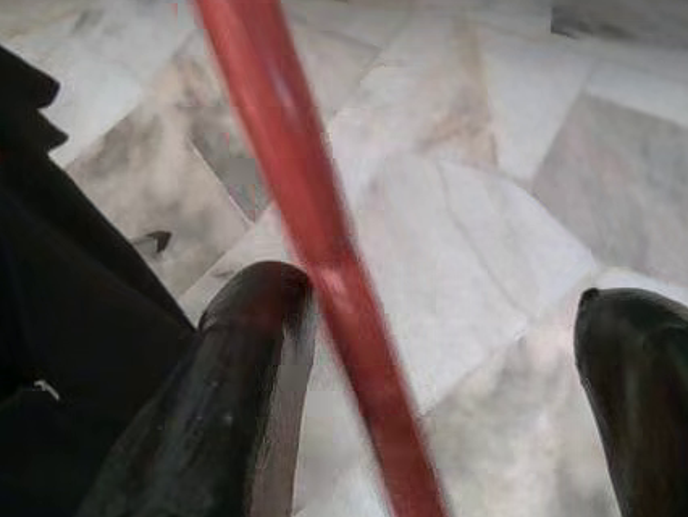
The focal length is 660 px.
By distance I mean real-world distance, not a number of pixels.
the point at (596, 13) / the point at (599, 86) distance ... 14cm
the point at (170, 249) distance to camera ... 92cm
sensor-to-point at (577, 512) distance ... 71cm
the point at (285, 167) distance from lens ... 9cm
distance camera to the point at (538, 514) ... 72cm
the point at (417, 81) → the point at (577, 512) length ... 62cm
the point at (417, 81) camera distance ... 98cm
